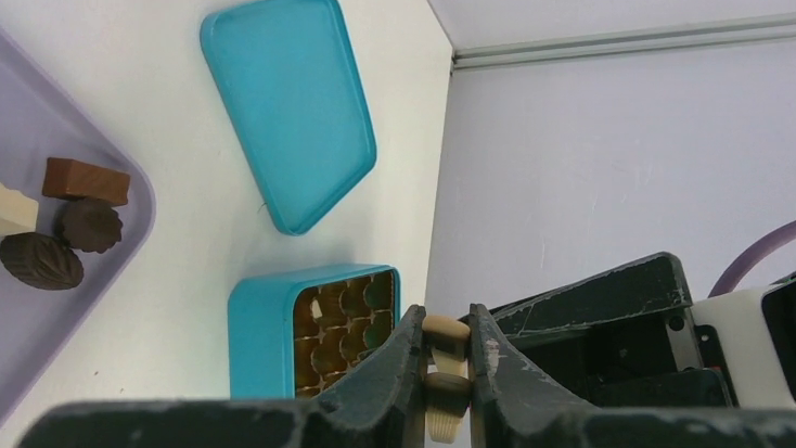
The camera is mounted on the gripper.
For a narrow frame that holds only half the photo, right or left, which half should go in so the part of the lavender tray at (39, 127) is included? left
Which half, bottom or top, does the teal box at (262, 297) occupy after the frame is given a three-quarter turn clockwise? bottom
